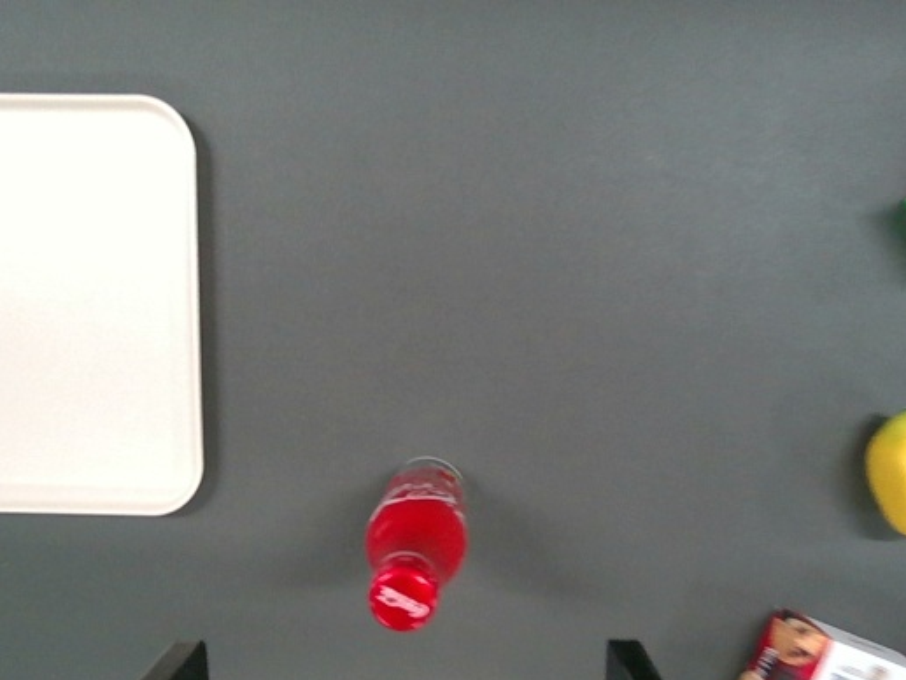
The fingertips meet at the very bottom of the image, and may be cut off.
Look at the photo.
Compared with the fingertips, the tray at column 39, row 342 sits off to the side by 25.4 cm left.
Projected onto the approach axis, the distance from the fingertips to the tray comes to 29.0 cm.
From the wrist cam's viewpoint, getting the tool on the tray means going up.
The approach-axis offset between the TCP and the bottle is 15.4 cm.
